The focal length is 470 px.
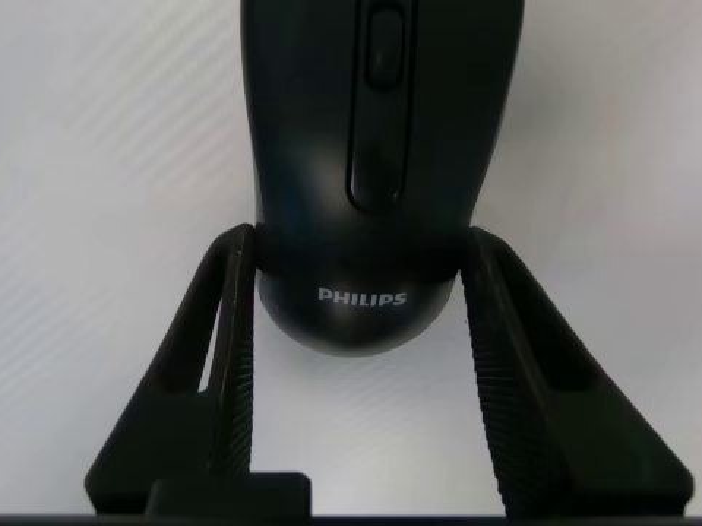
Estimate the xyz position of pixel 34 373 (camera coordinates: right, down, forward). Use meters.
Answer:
(-0.124, 0.043, 0.176)

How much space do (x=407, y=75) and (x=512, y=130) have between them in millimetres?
64

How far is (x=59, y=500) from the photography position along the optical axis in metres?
0.21

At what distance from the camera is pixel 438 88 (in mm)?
95

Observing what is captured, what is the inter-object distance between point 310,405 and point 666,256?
5.47 inches

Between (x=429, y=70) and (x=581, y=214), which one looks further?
(x=581, y=214)

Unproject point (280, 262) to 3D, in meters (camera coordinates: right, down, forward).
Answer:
(-0.017, 0.000, 0.112)

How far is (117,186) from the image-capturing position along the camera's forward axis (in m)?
0.14

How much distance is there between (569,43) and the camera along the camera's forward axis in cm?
13.5

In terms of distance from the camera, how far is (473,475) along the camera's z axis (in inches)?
8.35

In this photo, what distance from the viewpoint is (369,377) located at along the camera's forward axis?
0.18 meters

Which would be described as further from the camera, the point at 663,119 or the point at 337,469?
the point at 337,469

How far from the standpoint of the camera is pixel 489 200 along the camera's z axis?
0.15 meters

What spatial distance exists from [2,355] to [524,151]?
20.1 centimetres

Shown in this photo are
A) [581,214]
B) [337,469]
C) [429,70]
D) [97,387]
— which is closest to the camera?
[429,70]

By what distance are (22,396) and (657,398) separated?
0.838ft

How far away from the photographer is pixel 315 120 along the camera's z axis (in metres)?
0.10
